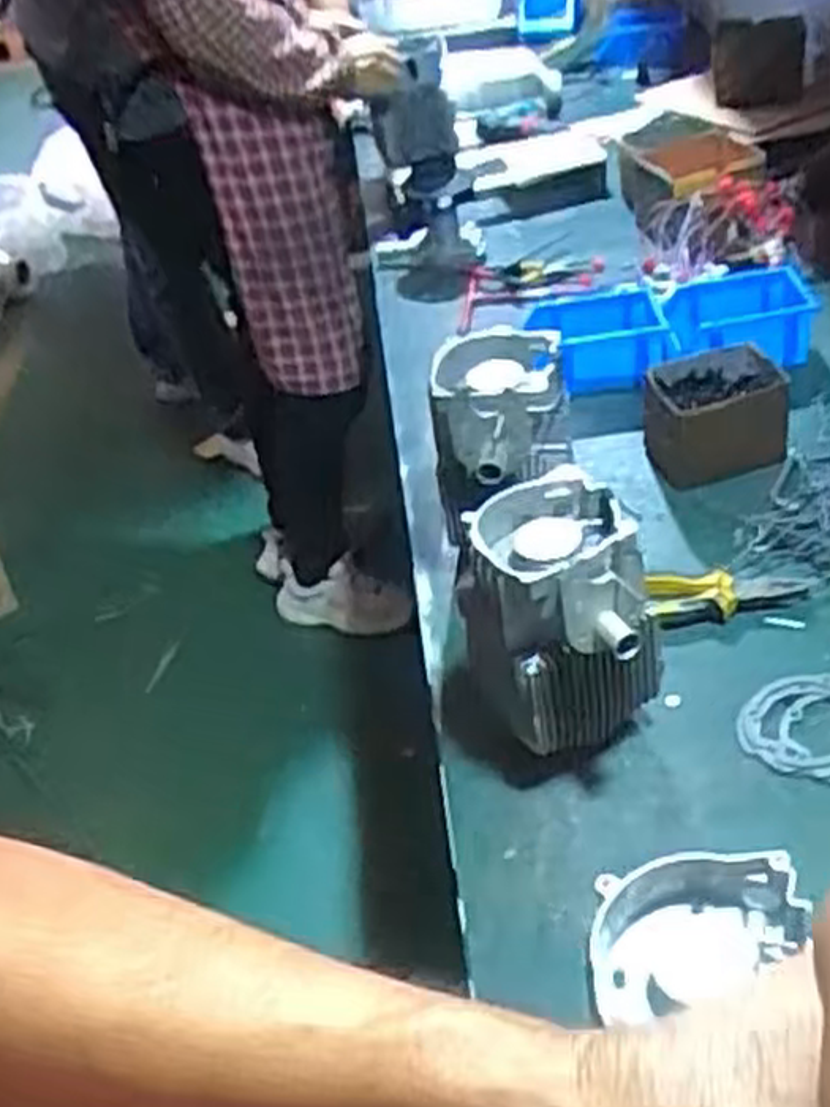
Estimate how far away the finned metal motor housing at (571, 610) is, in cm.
95.0
